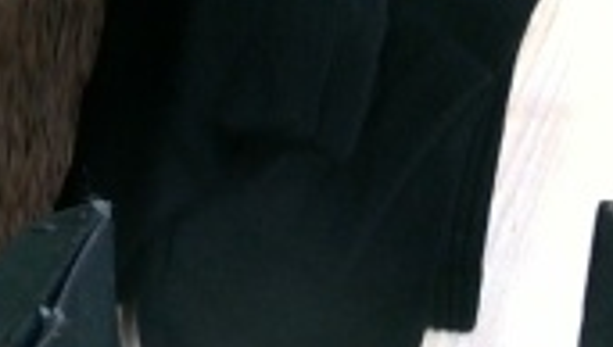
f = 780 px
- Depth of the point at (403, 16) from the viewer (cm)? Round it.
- 22 cm
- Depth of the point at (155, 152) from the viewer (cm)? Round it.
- 21 cm
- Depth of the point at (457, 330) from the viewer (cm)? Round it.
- 23 cm
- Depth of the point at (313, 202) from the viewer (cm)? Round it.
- 22 cm
